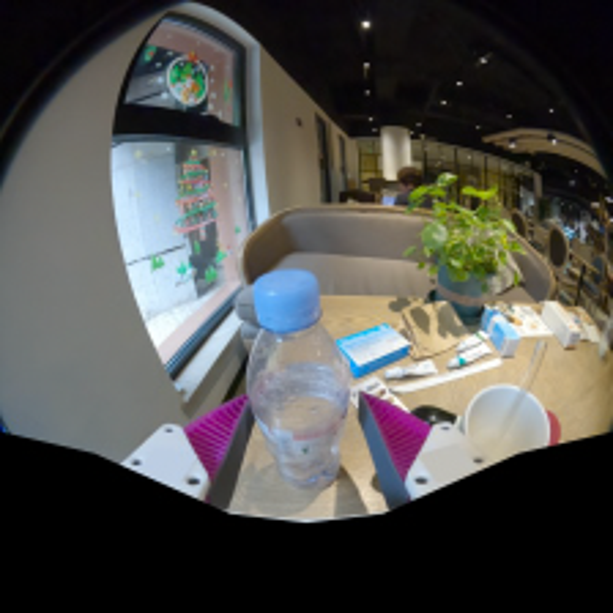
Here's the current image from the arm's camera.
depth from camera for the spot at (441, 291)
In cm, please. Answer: 45.4 centimeters.
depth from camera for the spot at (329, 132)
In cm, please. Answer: 374.9 centimeters.
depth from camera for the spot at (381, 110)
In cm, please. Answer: 342.4 centimeters.
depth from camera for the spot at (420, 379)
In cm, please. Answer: 31.9 centimeters.
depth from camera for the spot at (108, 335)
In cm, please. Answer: 44.8 centimeters.
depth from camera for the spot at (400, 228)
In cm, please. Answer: 130.4 centimeters.
